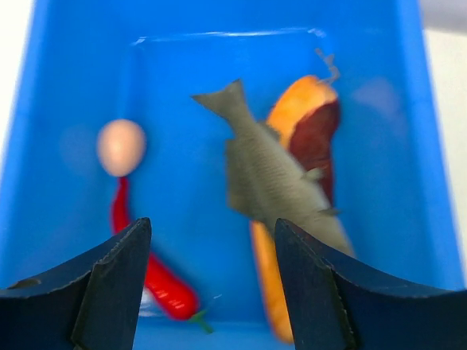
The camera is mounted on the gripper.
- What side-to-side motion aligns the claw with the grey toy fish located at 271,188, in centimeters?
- Approximately 5.0 cm to the right.
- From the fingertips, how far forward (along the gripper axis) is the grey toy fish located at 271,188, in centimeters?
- The grey toy fish located at 271,188 is 8.8 cm ahead.
